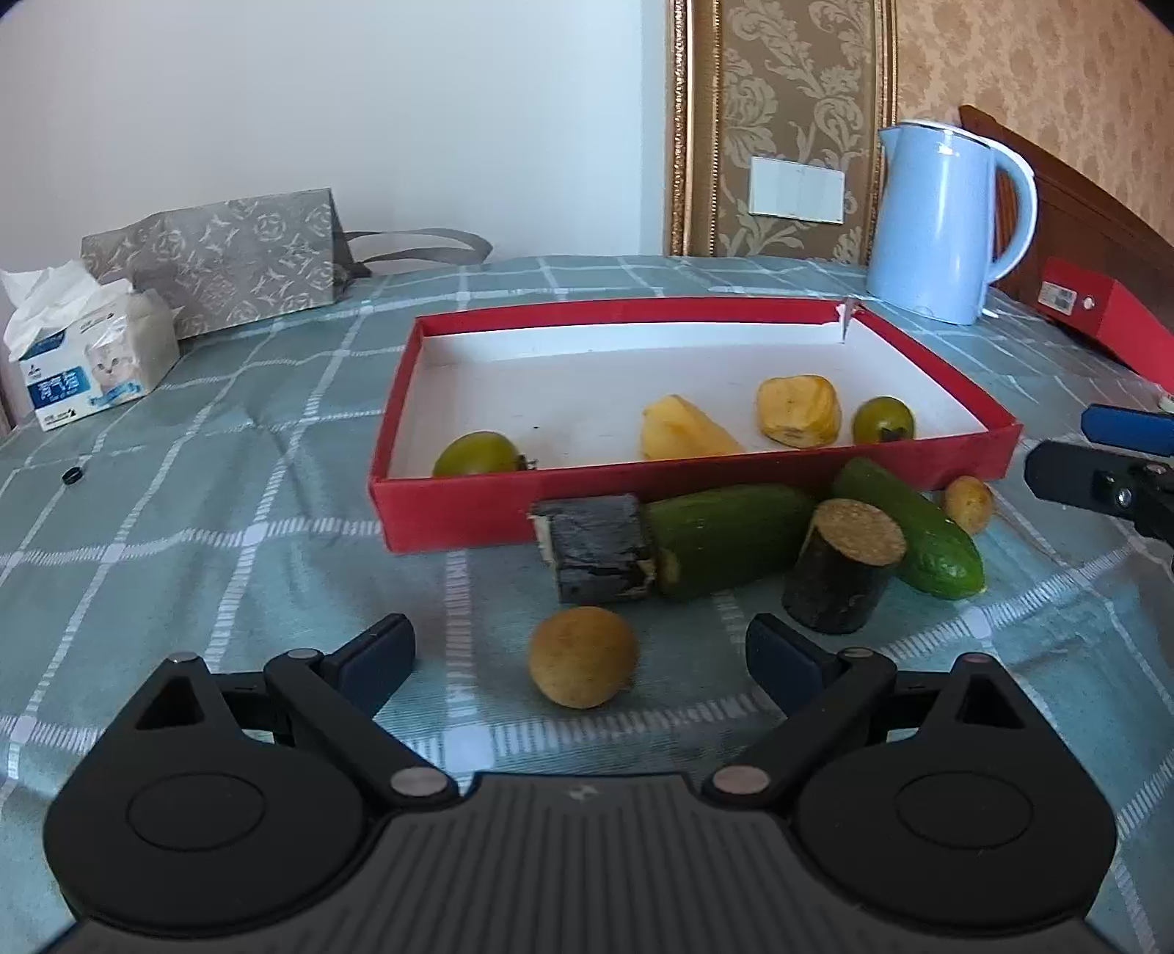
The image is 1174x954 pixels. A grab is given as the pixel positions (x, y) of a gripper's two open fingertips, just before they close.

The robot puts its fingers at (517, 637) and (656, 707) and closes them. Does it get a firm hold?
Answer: Yes

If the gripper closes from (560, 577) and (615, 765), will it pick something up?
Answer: No

